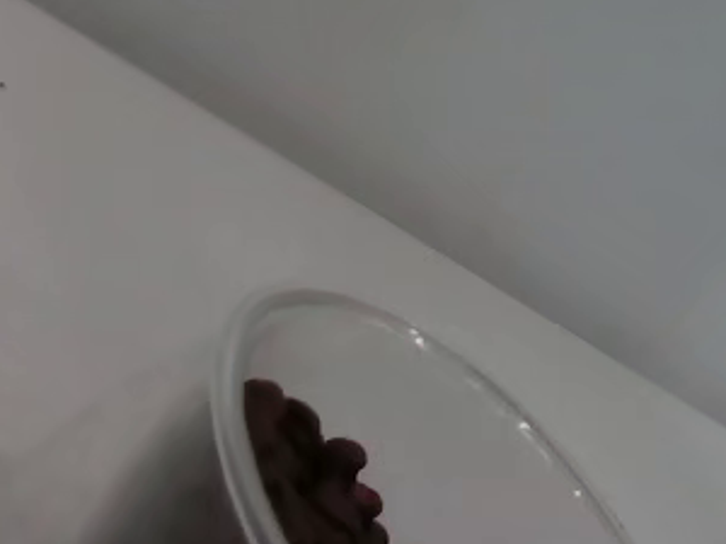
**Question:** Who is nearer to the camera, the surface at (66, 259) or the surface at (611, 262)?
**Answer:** the surface at (66, 259)

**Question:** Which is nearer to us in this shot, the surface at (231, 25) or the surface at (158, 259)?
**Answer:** the surface at (158, 259)

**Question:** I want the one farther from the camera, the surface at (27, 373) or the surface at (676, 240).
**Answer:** the surface at (676, 240)

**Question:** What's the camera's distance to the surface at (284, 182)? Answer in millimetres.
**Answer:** 432 millimetres

